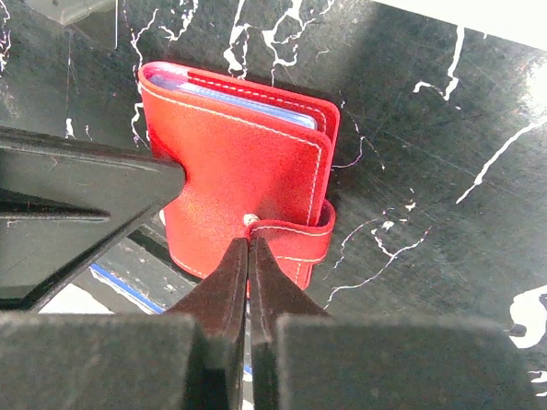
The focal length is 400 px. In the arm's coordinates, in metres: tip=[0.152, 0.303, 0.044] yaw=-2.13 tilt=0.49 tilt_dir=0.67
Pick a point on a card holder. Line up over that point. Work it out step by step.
Card holder: at (254, 158)
Going straight down, the gripper lands at: (266, 217)
Gap right in the image ≈ -0.006 m
Gap up in the image ≈ 0.027 m
Image right, in the arm's axes = (cos(yaw), sin(yaw)) = (cos(-2.13), sin(-2.13)) = (-0.531, -0.848)
Image up, in the arm's axes = (-sin(yaw), cos(yaw)) = (0.848, -0.531)
Move = gap right · image right + gap up · image up = -0.006 · (-0.531, -0.848) + 0.027 · (0.848, -0.531) = (0.026, -0.009) m
New position = tip + move = (0.152, 0.303) + (0.026, -0.009) = (0.178, 0.294) m
Distance to move = √(0.026² + (-0.009)²) = 0.028 m
Lined up before the move (within 0.02 m)? 0.028 ≥ 0.02, so no
